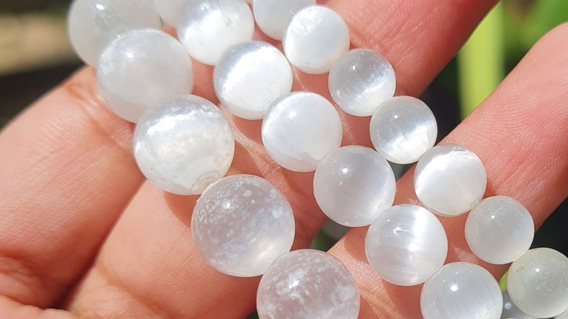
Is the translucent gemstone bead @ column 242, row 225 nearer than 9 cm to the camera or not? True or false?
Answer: False.
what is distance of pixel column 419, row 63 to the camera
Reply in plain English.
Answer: It's about 14.2 cm away.
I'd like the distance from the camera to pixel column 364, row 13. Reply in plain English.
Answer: Estimated at 14.0 cm.
